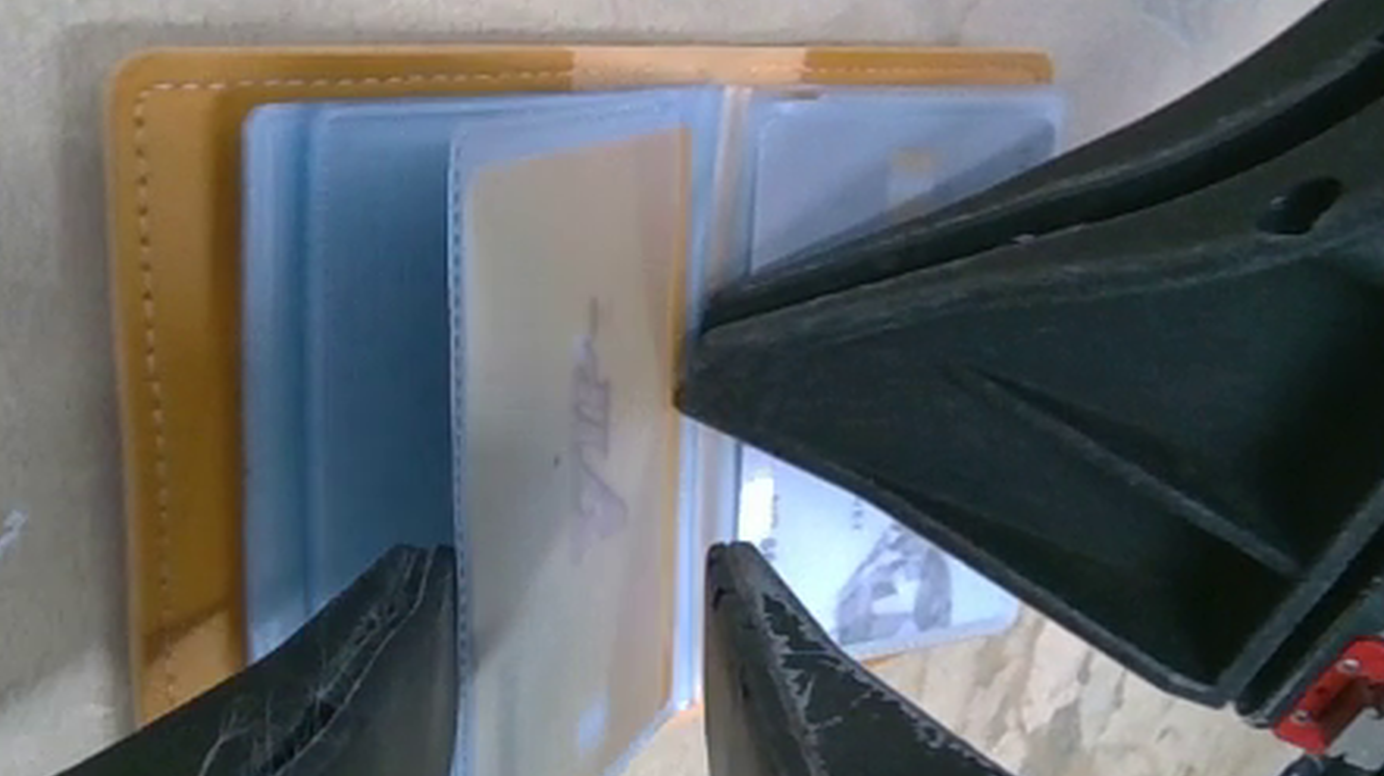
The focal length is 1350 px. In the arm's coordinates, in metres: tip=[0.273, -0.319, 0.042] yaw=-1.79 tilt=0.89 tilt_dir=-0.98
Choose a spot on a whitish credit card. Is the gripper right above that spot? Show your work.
Whitish credit card: at (884, 580)
Where the gripper would land: (518, 545)
Offset right in the image ≈ 0.093 m
Offset up in the image ≈ -0.036 m
Image right, in the arm's axes = (cos(yaw), sin(yaw)) = (cos(-1.79), sin(-1.79)) = (-0.217, -0.976)
Image up, in the arm's axes = (-sin(yaw), cos(yaw)) = (0.976, -0.217)
Move = offset right × image right + offset up × image up = 0.093 × (-0.217, -0.976) + (-0.036) × (0.976, -0.217) = (-0.055, -0.083) m
Target = tip + move = (0.273, -0.319) + (-0.055, -0.083) = (0.218, -0.402) m
Length of the move = √((-0.055)² + (-0.083)²) = 0.100 m
Lined up (within 0.02 m)? 0.100 ≥ 0.02, so no
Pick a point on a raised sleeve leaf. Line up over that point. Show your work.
Raised sleeve leaf: at (571, 370)
Where the gripper would land: (518, 545)
Offset right in the image ≈ 0.011 m
Offset up in the image ≈ 0.019 m
Image right, in the arm's axes = (cos(yaw), sin(yaw)) = (cos(-1.79), sin(-1.79)) = (-0.217, -0.976)
Image up, in the arm's axes = (-sin(yaw), cos(yaw)) = (0.976, -0.217)
Move = offset right × image right + offset up × image up = 0.011 × (-0.217, -0.976) + 0.019 × (0.976, -0.217) = (0.016, -0.015) m
Target = tip + move = (0.273, -0.319) + (0.016, -0.015) = (0.289, -0.334) m
Length of the move = √(0.016² + (-0.015)²) = 0.022 m
Lined up already (within 0.02 m)? 0.022 ≥ 0.02, so no
